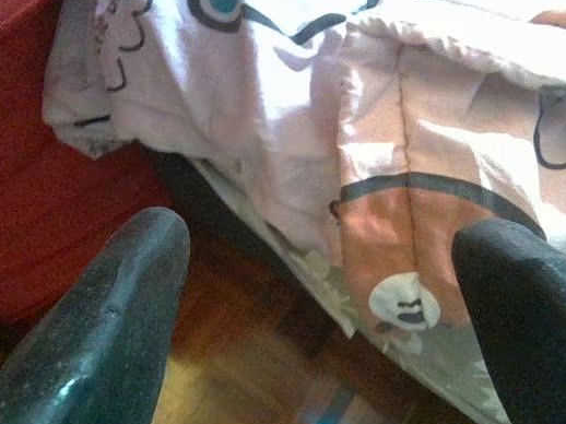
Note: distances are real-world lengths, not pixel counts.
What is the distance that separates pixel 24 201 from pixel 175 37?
314mm

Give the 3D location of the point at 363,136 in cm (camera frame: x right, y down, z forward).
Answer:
(5.2, -5.0, 28.7)

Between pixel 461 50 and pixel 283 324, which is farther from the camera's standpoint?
pixel 283 324

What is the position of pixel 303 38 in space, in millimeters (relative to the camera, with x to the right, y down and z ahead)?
(14, -124, 315)

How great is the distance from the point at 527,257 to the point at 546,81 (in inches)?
8.31

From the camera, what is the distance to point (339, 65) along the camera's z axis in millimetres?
295

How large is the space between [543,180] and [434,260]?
0.081 meters

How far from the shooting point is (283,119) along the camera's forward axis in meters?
0.310

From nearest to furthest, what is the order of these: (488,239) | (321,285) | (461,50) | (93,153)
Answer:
1. (488,239)
2. (461,50)
3. (321,285)
4. (93,153)

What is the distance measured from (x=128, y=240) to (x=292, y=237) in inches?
11.16

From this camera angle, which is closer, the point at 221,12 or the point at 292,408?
the point at 221,12

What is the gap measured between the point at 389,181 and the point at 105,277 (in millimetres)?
234

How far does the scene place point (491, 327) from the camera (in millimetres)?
86

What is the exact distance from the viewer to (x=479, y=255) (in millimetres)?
91

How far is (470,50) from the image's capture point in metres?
0.262

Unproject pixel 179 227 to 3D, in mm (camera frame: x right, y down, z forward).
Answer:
(-23, 3, 96)

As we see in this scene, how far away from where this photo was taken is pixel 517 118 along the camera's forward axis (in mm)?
266

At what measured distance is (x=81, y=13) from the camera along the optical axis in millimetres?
437

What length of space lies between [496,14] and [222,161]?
234 mm

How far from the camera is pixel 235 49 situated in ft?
1.071

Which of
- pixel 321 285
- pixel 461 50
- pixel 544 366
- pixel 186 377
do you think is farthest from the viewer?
pixel 186 377

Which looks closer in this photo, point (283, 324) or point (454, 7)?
point (454, 7)

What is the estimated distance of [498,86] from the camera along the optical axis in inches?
10.65
